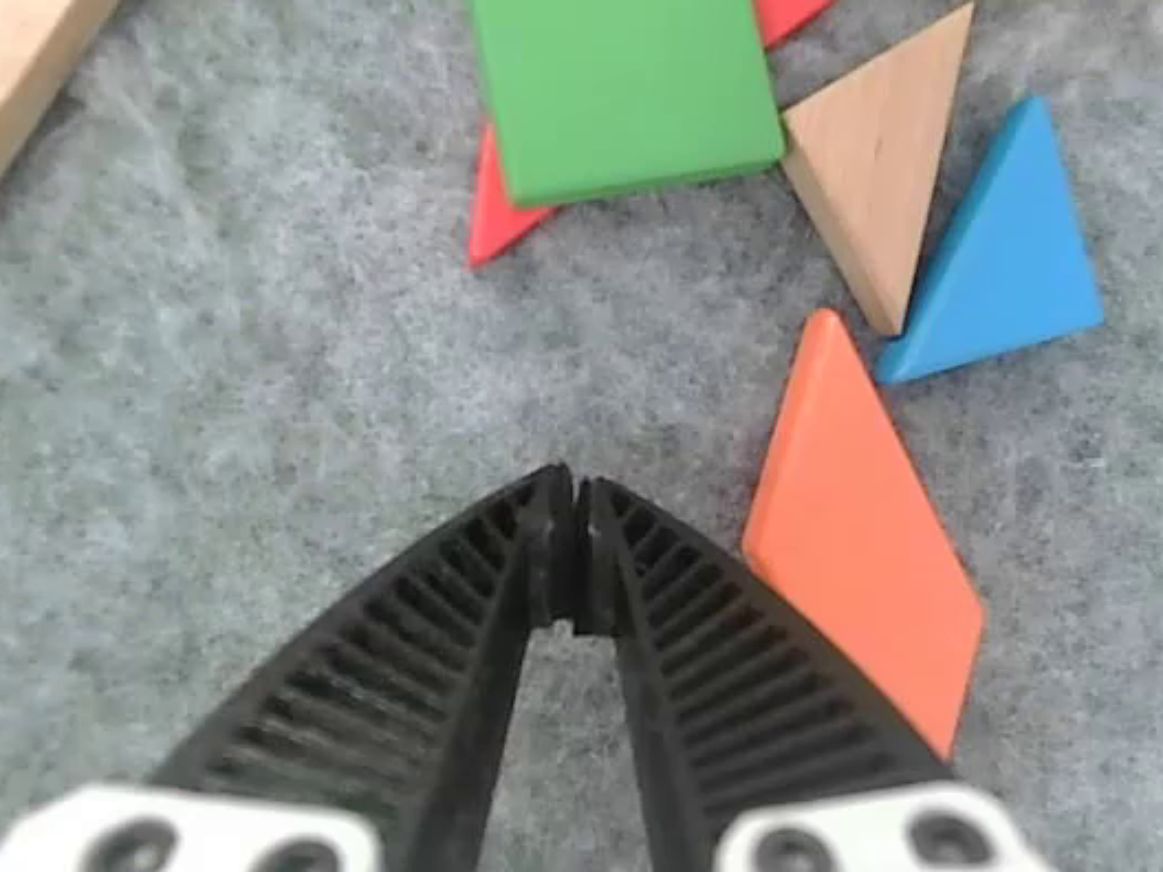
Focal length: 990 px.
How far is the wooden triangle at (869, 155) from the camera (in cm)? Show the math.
True span ≈ 2.2 cm
Edge pixels: (788, 137), (937, 171)
Span in the image = √((937 − 788)² + (171 − 137)²) = 153 px
Depth = focal length × true span ÷ span in the image = 990 × 2.2 ÷ 153 = 14.2 cm
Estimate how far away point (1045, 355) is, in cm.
15.2
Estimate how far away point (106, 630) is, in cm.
12.3
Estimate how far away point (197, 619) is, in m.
0.125
